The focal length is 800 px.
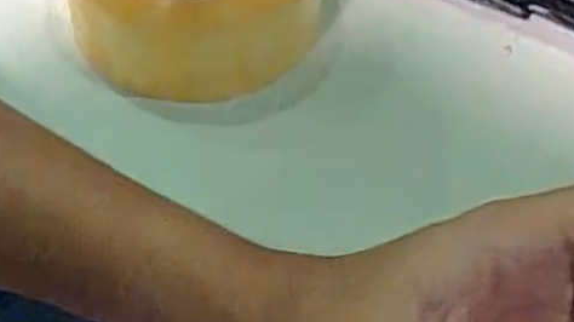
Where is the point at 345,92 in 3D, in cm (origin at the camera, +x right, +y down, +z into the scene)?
(2.8, -3.4, 39.5)

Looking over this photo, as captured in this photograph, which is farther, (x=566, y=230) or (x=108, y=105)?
(x=108, y=105)

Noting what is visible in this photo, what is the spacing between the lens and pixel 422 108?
0.40 m

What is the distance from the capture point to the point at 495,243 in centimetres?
24.7

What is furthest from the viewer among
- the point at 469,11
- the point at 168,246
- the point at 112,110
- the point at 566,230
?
the point at 469,11

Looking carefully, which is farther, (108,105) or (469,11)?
(469,11)

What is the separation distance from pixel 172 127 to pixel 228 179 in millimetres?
36

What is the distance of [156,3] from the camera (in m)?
0.36

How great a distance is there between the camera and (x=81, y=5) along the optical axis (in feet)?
1.20

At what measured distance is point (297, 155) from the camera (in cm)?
37.9

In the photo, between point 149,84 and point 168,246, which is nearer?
point 168,246

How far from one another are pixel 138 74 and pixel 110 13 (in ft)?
0.12

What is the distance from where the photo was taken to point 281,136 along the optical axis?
0.38m

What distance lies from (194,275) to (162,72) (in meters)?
0.14

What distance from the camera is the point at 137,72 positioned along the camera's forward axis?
0.39 m

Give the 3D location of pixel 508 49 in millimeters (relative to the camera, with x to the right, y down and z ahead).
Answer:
(113, -58, 416)

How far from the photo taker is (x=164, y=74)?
389mm

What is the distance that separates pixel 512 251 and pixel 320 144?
15.1 cm

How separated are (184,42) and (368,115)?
3.79 inches

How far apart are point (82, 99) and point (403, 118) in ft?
0.52

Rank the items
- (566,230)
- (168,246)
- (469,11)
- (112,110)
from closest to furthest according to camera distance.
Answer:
(566,230)
(168,246)
(112,110)
(469,11)

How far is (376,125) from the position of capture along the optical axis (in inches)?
15.43

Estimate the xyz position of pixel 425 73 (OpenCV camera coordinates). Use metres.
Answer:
(0.070, -0.045, 0.408)
